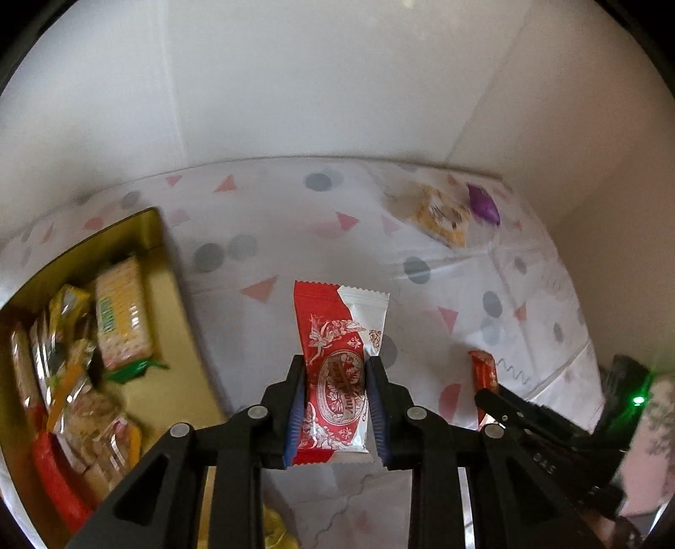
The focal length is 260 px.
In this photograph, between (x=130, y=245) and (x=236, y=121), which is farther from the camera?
(x=236, y=121)

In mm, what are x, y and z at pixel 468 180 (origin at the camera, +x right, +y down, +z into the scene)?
(203, -166, 329)

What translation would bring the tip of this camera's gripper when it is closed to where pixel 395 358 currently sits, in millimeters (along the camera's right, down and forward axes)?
(50, 19, 69)

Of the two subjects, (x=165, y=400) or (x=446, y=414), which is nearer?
(x=165, y=400)

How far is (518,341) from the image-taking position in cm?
22.4

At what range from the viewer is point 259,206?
0.24 m

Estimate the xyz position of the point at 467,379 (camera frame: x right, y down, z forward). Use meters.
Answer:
(0.120, 0.079, 0.204)

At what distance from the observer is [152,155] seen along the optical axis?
23.9 cm

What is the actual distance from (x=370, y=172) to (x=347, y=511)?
0.34 m

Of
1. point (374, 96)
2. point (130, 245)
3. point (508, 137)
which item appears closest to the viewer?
point (130, 245)

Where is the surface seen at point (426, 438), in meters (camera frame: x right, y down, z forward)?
(0.026, 0.041, 0.061)

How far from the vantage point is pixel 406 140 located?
32.7cm

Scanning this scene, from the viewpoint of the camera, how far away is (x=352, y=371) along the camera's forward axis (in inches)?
4.14

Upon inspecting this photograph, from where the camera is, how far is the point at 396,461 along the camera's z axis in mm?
62

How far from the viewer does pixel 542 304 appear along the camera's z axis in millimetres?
252

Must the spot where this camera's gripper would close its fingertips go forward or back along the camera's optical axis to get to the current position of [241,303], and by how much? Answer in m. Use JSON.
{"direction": "forward", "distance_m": 0.067}

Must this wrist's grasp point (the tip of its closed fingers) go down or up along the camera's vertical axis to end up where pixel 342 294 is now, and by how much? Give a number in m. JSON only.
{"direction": "up", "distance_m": 0.033}

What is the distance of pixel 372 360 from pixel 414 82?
1.124ft

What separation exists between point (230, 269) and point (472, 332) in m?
0.23

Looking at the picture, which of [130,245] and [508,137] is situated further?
[508,137]

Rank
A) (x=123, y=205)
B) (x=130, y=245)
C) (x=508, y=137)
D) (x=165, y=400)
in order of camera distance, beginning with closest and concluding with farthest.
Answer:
1. (x=165, y=400)
2. (x=130, y=245)
3. (x=123, y=205)
4. (x=508, y=137)

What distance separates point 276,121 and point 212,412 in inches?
12.35

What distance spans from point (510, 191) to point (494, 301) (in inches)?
9.67

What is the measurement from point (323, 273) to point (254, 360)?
0.301 feet

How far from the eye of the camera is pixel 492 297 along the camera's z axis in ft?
0.79

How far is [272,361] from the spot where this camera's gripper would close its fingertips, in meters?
0.07

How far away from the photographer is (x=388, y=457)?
62mm
